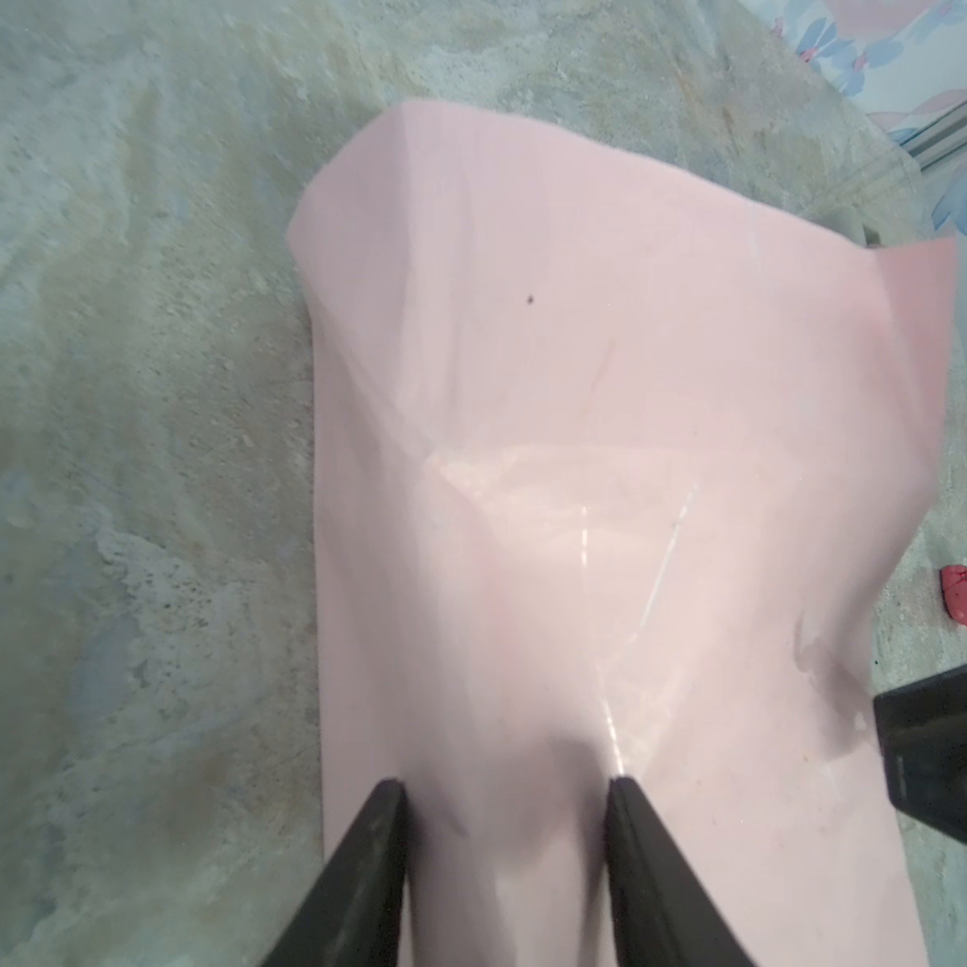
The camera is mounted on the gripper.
Query: how far is the hand from the pink paper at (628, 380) at the finger tips
(Unit: inches)
Result: 3.0
